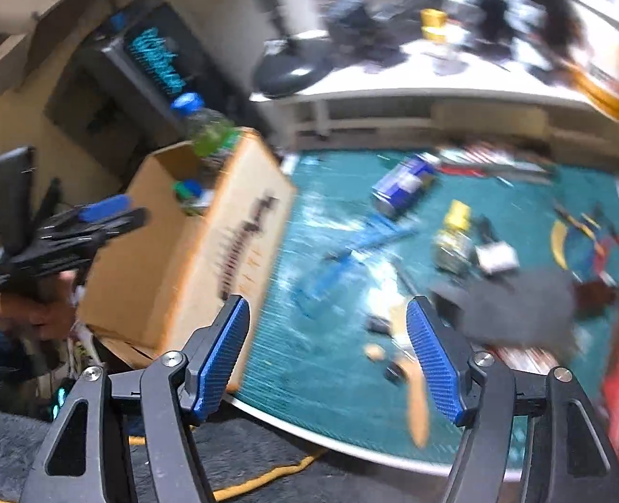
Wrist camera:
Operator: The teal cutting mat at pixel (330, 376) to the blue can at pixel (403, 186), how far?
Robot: 27.0 centimeters.
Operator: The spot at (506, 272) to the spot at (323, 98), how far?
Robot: 33.8 centimeters.
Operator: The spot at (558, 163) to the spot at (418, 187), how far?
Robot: 25.5 centimeters.
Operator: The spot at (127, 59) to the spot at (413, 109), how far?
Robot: 47.9 centimeters.
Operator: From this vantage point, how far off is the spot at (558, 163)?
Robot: 32.6 centimeters.
